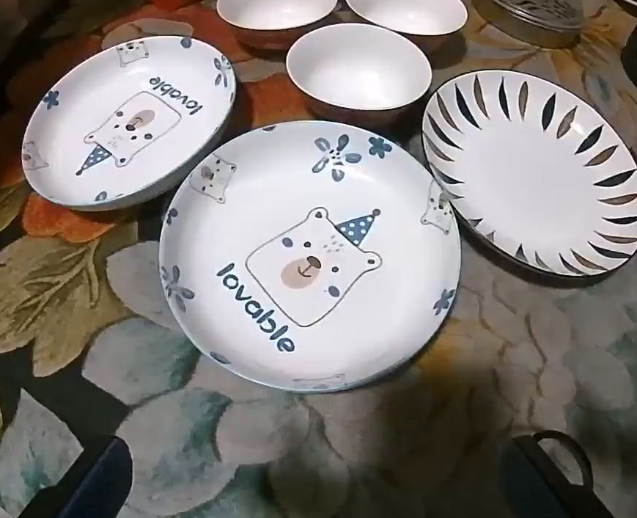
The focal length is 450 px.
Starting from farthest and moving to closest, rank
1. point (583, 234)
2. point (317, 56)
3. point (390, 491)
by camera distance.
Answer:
point (317, 56) → point (583, 234) → point (390, 491)

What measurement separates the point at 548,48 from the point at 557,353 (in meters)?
0.353

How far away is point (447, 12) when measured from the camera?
0.381 metres

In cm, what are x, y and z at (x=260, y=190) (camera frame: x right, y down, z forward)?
(-4.1, -4.9, 31.7)

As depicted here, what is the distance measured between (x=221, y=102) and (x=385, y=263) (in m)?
0.186

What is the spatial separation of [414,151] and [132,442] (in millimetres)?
294

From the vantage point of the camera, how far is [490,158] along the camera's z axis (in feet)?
1.123

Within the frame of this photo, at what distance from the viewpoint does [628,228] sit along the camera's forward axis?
0.980ft

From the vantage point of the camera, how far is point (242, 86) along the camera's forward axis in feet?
1.241

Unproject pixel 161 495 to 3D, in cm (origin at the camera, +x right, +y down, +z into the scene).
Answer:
(-9.6, 14.1, 23.5)

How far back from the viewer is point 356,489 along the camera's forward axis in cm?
24.0

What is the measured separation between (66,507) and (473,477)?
24.2cm

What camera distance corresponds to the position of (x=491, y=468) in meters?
0.244

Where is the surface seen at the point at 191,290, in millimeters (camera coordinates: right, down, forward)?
(-79, 19, 276)

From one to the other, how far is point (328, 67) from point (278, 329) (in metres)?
0.223

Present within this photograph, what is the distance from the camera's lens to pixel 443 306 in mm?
254

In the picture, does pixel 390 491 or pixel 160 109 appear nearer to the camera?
pixel 390 491

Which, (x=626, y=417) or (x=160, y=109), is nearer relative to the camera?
(x=626, y=417)

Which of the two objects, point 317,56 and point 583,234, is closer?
point 583,234

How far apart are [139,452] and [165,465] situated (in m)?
0.019

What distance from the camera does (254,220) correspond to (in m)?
0.307

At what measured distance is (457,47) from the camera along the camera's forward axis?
1.355ft

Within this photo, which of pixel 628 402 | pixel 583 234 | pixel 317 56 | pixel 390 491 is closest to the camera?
pixel 390 491
